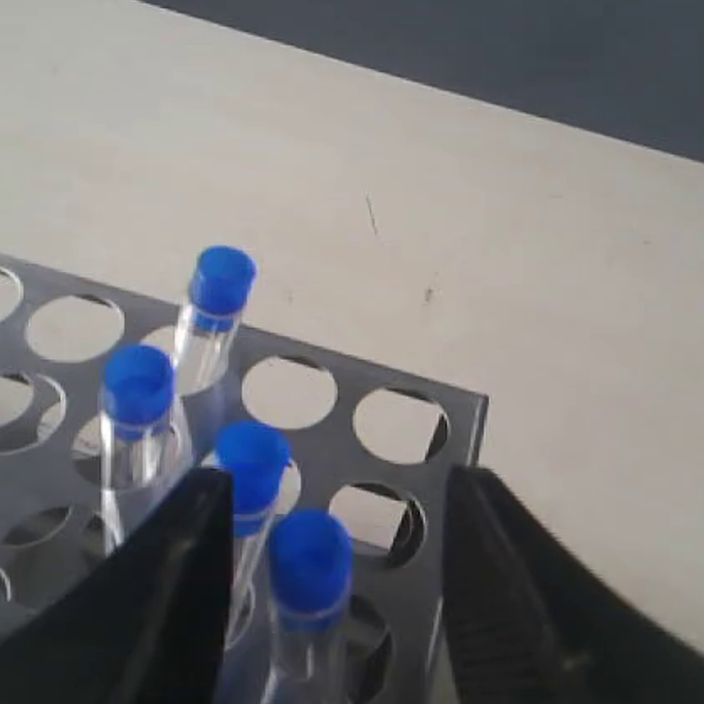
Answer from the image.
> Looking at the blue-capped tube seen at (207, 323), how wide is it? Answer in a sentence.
Edge to edge, the blue-capped tube seen at (207, 323) spans 0.5 inches.
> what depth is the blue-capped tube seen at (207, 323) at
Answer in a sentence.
The estimated depth of the blue-capped tube seen at (207, 323) from the camera is 6.4 inches.
